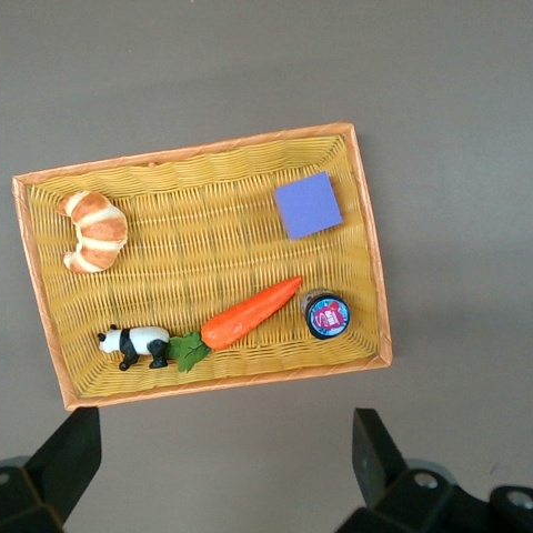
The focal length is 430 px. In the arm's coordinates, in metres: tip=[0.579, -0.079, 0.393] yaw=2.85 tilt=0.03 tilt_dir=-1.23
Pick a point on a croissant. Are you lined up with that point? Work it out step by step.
Croissant: pixel (100, 222)
Going straight down, the gripper lands at: (251, 303)
Error right in the image ≈ -0.172 m
Error up in the image ≈ 0.101 m
Image right, in the arm's axes = (cos(yaw), sin(yaw)) = (cos(2.85), sin(2.85)) = (-0.958, 0.287)
Image up, in the arm's axes = (-sin(yaw), cos(yaw)) = (-0.287, -0.958)
Move = error right * image right + error up * image up = -0.172 * (-0.958, 0.287) + 0.101 * (-0.287, -0.958) = (0.136, -0.146) m
Target = tip + move = (0.579, -0.079) + (0.136, -0.146) = (0.715, -0.225) m
Length of the move = sqrt(0.136^2 + (-0.146)^2) = 0.200 m
Lined up (within 0.02 m)? 0.200 >= 0.02, so no
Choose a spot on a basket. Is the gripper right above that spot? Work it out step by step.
Basket: pixel (209, 243)
Going straight down, the gripper lands at: (251, 303)
Error right in the image ≈ -0.052 m
Error up in the image ≈ 0.074 m
Image right, in the arm's axes = (cos(yaw), sin(yaw)) = (cos(2.85), sin(2.85)) = (-0.958, 0.287)
Image up, in the arm's axes = (-sin(yaw), cos(yaw)) = (-0.287, -0.958)
Move = error right * image right + error up * image up = -0.052 * (-0.958, 0.287) + 0.074 * (-0.287, -0.958) = (0.029, -0.086) m
Target = tip + move = (0.579, -0.079) + (0.029, -0.086) = (0.608, -0.165) m
Length of the move = sqrt(0.029^2 + (-0.086)^2) = 0.091 m
Lined up (within 0.02 m)? 0.091 >= 0.02, so no
